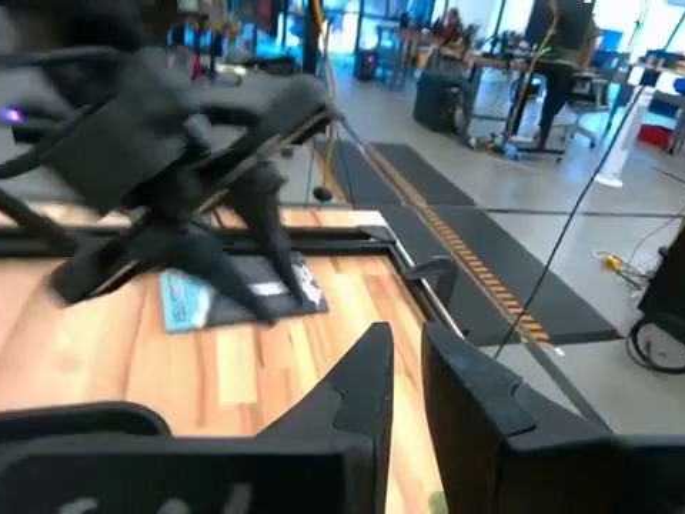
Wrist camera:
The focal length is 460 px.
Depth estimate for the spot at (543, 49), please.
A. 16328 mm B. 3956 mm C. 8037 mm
B
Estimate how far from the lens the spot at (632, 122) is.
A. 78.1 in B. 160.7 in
B
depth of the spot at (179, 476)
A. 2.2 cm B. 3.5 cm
B
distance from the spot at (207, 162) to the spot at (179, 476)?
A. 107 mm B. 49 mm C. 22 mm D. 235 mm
D
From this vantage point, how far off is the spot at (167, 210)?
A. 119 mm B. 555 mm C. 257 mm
C
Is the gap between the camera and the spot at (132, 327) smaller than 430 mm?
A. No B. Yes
A
